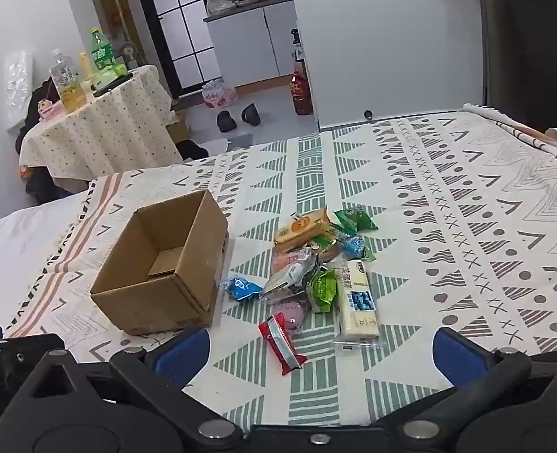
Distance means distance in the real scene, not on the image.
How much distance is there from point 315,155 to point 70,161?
2.690 feet

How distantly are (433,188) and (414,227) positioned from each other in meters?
0.106

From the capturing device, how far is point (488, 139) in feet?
1.985

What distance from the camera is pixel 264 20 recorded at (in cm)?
244.9

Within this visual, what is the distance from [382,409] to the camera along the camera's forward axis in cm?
29.5

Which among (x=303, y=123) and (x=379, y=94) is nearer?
(x=379, y=94)

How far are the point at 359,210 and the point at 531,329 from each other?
0.982 feet

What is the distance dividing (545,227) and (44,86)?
6.826ft

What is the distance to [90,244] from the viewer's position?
0.745m

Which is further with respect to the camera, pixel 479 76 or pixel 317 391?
pixel 479 76

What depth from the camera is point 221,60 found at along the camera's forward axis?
2708 mm

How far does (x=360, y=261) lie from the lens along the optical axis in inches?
17.28

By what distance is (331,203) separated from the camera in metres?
0.599

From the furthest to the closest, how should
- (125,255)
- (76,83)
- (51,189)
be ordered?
(51,189)
(76,83)
(125,255)

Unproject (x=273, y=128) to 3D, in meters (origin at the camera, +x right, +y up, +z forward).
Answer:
(-0.038, 0.609, 2.109)

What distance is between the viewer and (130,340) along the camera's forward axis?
0.465m

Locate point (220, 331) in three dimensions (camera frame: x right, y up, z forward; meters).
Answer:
(-0.078, -0.137, 0.440)

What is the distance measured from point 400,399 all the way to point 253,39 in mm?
2859

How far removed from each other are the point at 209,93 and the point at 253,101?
38.7 centimetres

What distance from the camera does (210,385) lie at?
38.2 centimetres

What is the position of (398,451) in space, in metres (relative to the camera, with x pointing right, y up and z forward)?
(0.019, -0.038, 0.047)

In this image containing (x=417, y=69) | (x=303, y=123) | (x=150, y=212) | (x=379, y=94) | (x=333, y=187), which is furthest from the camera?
(x=303, y=123)

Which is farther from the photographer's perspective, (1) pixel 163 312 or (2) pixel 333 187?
(2) pixel 333 187
